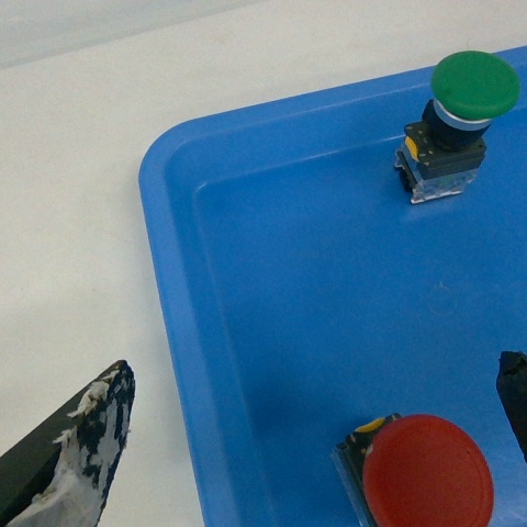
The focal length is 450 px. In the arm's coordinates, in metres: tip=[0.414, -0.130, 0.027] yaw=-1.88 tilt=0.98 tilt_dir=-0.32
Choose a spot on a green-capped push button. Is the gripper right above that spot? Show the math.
Green-capped push button: pixel (459, 122)
Going straight down, the gripper lands at: (306, 432)
Gap right in the image ≈ 0.070 m
Gap up in the image ≈ 0.121 m
Image right, in the arm's axes = (cos(yaw), sin(yaw)) = (cos(-1.88), sin(-1.88)) = (-0.304, -0.953)
Image up, in the arm's axes = (-sin(yaw), cos(yaw)) = (0.953, -0.304)
Move = gap right * image right + gap up * image up = 0.070 * (-0.304, -0.953) + 0.121 * (0.953, -0.304) = (0.094, -0.103) m
Target = tip + move = (0.414, -0.130) + (0.094, -0.103) = (0.508, -0.233) m
Length of the move = sqrt(0.094^2 + (-0.103)^2) = 0.139 m
Lined up (within 0.02 m)? 0.139 >= 0.02, so no
